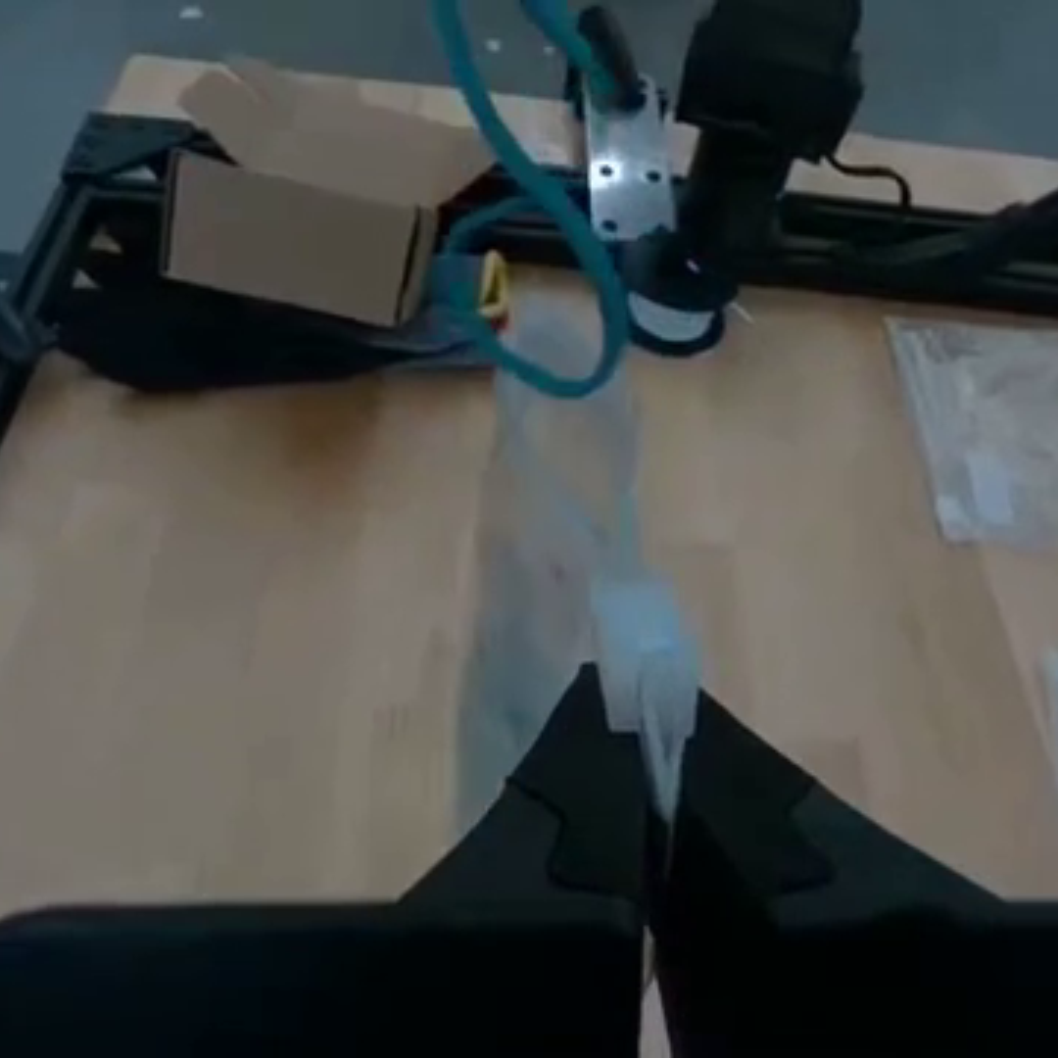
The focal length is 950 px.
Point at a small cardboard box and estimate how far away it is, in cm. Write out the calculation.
Pixel: (298, 224)
Edge pixels: (174, 159), (436, 224)
Size in pixels = √((436 − 174)² + (224 − 159)²) = 270 px
Physical size ≈ 10.9 cm
Distance from the camera = focal length × physical size / size in pixels = 950 × 10.9 / 270 = 38.4 cm
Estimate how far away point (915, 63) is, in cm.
232.6
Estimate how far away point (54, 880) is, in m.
0.33
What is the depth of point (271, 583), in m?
0.41
